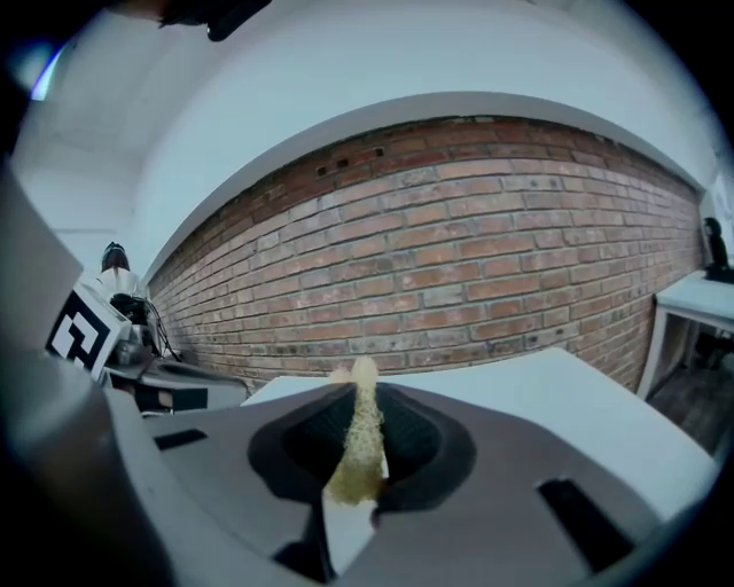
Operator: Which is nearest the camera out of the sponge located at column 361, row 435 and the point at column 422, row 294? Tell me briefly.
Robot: I'd say the sponge located at column 361, row 435.
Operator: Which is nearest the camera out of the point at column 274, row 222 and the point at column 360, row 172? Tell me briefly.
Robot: I'd say the point at column 360, row 172.
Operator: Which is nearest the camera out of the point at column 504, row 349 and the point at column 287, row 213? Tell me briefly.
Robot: I'd say the point at column 504, row 349.
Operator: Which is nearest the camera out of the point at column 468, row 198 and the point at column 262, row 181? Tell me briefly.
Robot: I'd say the point at column 468, row 198.
